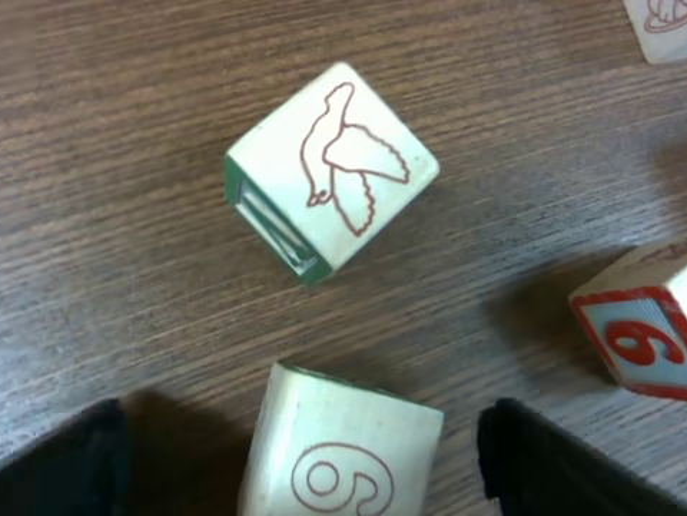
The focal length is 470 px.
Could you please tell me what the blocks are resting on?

A brown wood-grain surface

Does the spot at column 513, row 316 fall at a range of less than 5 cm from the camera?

no

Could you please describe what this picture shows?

Several small blocks with drawings and characters on them rest on a brown wood-grain surface, with dark gripper tips at the bottom edge.

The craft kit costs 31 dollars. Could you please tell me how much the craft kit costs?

The craft kit costs 31 dollars.

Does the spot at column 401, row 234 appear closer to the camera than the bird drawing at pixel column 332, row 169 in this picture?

no

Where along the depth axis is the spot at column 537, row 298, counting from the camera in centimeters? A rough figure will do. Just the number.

13

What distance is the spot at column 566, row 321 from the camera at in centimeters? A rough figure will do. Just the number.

13

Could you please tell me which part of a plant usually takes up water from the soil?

The roots

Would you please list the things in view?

I can see four pale blocks with printed designs, a wood-grain surface and two dark gripper tips.

